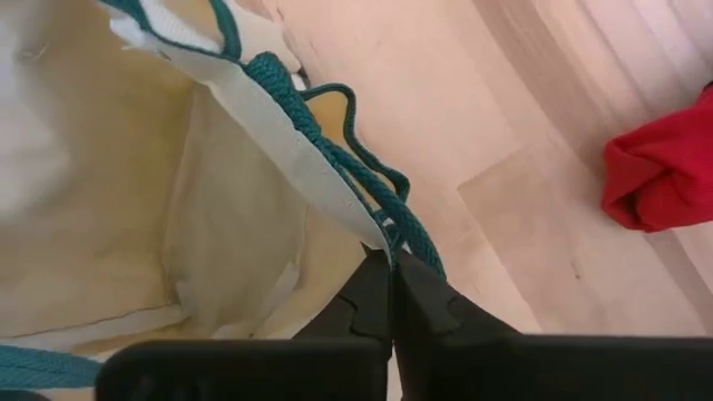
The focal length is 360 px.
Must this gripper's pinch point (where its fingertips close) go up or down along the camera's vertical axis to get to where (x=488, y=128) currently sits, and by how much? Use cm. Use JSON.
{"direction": "up", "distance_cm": 6.3}

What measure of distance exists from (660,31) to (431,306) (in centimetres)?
23.7

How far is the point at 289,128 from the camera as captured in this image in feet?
0.34

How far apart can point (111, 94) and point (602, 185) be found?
29.5cm

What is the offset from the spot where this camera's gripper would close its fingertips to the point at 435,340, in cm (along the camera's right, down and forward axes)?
(0.3, 0.4, -4.9)

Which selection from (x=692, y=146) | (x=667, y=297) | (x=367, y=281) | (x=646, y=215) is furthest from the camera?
(x=667, y=297)

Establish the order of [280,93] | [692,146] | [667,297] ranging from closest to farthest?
[280,93] < [692,146] < [667,297]

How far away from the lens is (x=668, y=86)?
0.666 ft

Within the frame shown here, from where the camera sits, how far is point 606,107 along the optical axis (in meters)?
0.21

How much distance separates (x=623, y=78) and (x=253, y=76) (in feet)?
0.70

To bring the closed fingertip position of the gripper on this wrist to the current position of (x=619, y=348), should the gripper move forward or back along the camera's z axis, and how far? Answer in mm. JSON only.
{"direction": "back", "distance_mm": 74}

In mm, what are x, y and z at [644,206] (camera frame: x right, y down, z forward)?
(148, 2, 181)

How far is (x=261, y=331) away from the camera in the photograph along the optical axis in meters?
0.20

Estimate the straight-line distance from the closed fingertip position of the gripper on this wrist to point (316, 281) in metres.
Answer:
0.09

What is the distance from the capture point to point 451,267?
22.4 cm

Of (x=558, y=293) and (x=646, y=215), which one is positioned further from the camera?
(x=558, y=293)

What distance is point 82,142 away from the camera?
0.703 ft

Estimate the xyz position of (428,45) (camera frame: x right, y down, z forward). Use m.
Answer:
(0.045, -0.095, 0.216)

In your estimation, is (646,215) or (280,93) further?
(646,215)

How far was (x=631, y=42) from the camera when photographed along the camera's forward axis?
0.20m

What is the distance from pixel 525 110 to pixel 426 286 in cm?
17.5

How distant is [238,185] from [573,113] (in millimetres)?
195

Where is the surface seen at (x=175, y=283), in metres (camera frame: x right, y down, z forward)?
(-0.110, 0.050, 0.222)

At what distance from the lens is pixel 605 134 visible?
208mm

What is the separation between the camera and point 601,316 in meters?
0.21

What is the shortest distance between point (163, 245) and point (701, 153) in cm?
28.4

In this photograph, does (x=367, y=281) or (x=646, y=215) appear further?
(x=646, y=215)
